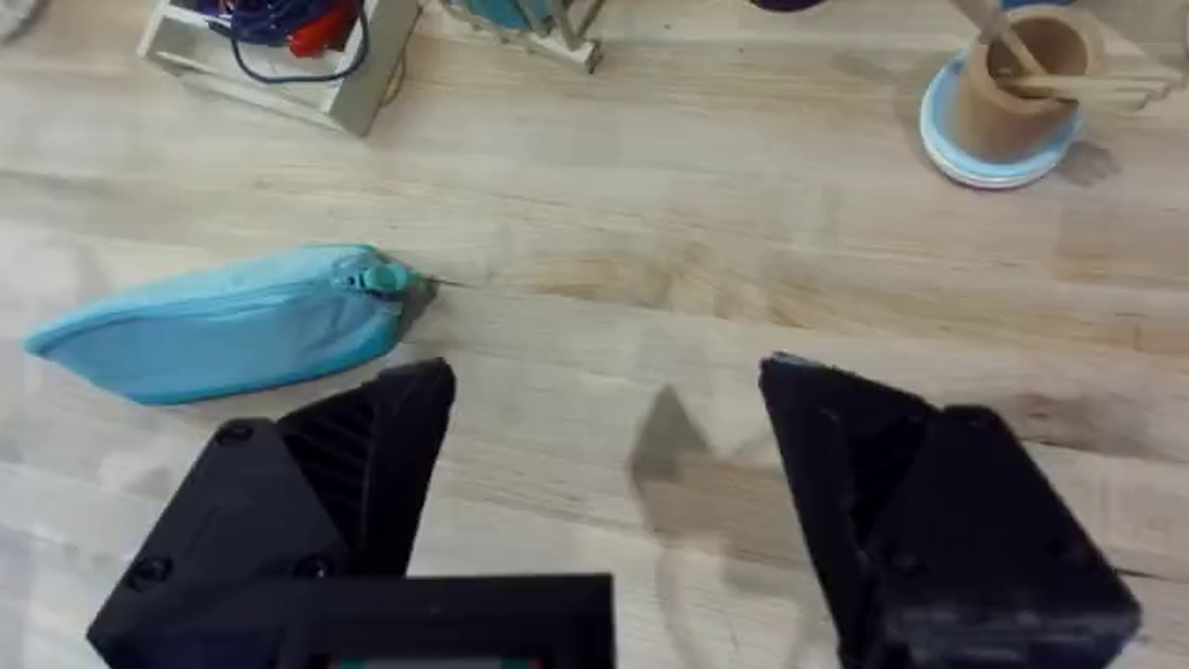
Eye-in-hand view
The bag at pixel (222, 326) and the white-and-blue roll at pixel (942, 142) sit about 0.43 meters from each other.
